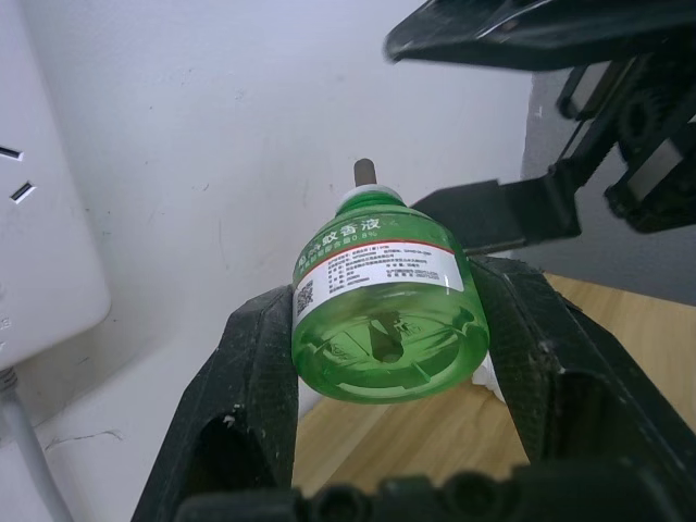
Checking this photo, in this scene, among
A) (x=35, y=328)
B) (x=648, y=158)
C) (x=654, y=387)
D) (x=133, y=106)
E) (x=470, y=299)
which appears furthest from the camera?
(x=133, y=106)

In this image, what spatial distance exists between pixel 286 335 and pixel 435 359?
0.032 m

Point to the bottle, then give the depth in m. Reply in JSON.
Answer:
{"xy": [381, 317], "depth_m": 0.080}

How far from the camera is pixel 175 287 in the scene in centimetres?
22.9

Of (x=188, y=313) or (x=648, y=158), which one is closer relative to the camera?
(x=648, y=158)

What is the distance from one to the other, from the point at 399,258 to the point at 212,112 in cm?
18.1

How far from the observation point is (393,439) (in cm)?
29.1

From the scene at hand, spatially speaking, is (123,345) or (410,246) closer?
(410,246)

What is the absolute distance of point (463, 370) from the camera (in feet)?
0.308

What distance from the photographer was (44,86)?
130mm

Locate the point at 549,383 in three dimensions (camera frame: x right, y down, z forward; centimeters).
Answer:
(3.0, 1.8, 6.3)

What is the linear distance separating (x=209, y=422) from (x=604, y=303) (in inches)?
18.51

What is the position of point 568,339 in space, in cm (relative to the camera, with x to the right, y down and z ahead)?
(3.4, 1.2, 6.6)

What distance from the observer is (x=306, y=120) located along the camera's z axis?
0.276 metres

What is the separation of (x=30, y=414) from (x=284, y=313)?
0.160 metres

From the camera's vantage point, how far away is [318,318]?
8.1cm

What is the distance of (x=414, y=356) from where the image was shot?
3.56 inches

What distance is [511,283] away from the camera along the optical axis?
0.080 m
